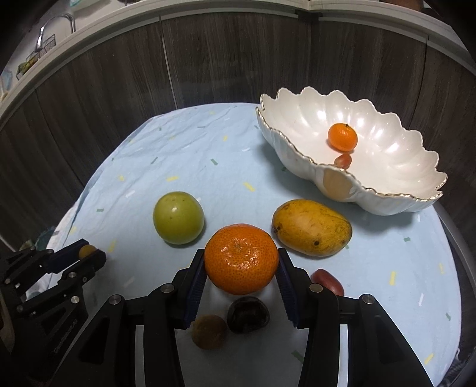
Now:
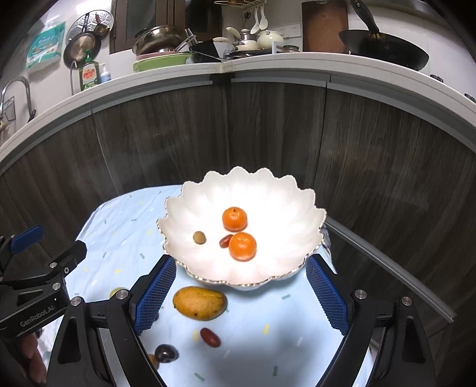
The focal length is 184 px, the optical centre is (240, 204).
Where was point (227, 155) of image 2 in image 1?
hidden
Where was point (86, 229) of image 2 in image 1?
[132, 137]
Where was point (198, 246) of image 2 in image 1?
hidden
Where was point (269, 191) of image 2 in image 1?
[371, 124]
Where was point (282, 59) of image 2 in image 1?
[381, 7]
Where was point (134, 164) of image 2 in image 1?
[203, 78]
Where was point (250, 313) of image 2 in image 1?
[374, 253]
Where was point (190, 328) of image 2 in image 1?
hidden
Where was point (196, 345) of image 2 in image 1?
hidden
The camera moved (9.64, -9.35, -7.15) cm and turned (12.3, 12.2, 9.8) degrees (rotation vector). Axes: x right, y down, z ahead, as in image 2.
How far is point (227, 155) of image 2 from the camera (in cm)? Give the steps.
Match in image 1: hidden, so can't triangulate
Depth by eye: about 71.4 cm
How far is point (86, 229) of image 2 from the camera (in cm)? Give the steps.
Match in image 1: (132, 137)
Lens distortion: too large to triangulate
Depth by eye: about 34.6 cm
